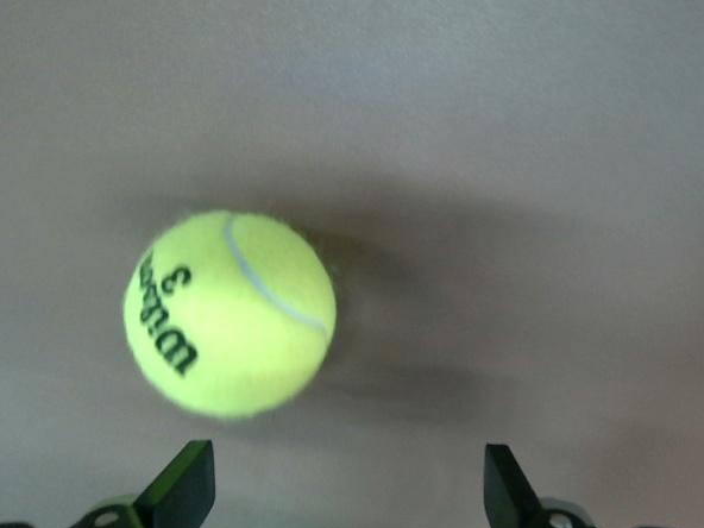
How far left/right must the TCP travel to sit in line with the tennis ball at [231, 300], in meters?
left: 0.030

